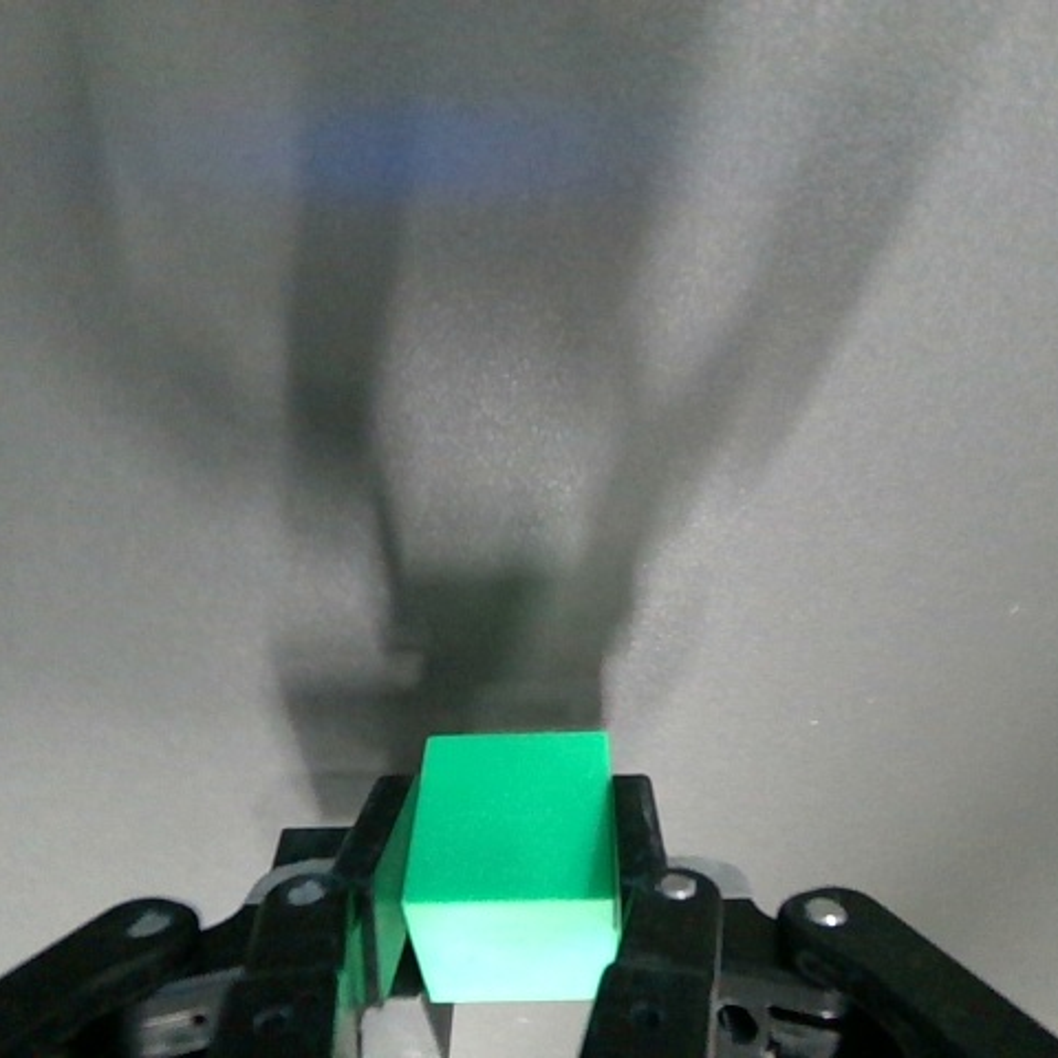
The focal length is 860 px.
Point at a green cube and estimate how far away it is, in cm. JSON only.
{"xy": [510, 902], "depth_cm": 13.0}
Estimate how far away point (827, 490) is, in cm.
15.4
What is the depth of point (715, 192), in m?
0.12
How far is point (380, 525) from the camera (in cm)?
15.7
